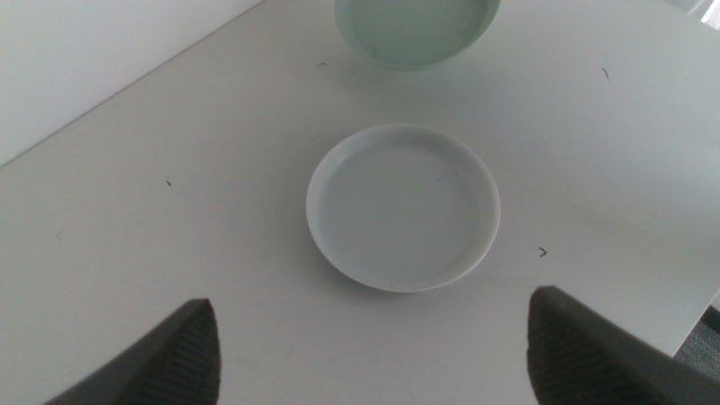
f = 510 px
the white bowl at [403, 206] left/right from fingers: Right 1.6 inches.
